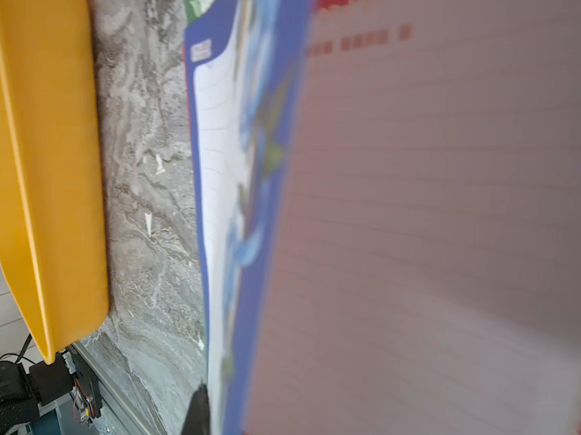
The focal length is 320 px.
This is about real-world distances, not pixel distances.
1. how far the spot at 155,110 from the spot at 521,215
Reply in plain English.
Straight line: 0.190 m.
2. How much extra depth does the spot at 155,110 have over the spot at 432,416? Reply in plain English.
Something like 0.065 m.
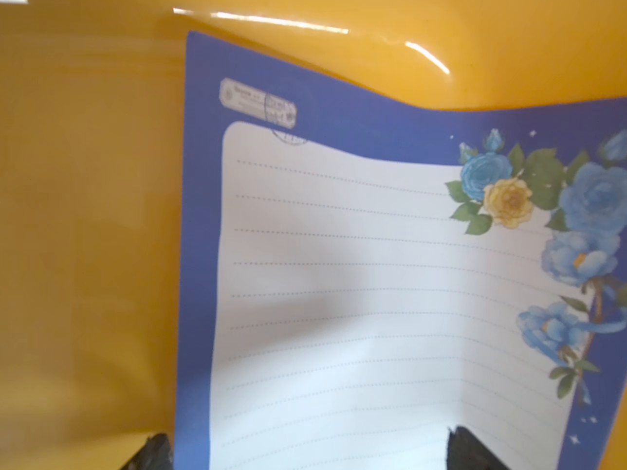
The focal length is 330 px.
3. how far the spot at 333,181 from the spot at 331,149
Reply in plain English.
Straight line: 0.010 m.
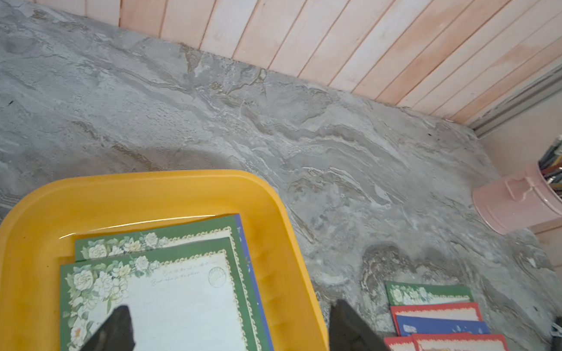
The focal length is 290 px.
4. how far the spot at 71,80 from the spot at 60,51
Reply in plain English.
Straight line: 0.049 m.
